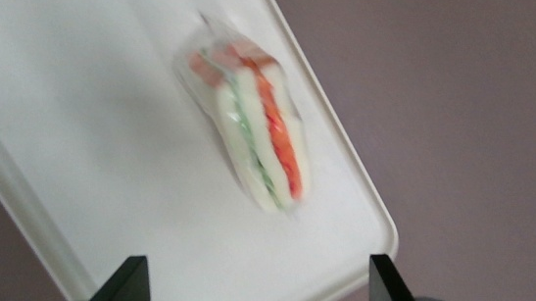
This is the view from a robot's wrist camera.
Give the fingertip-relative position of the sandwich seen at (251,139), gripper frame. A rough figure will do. left 1 centimetre, then up 3 centimetres, then forward 11 centimetres
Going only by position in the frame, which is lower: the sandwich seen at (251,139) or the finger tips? the finger tips
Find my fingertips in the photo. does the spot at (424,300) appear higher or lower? lower
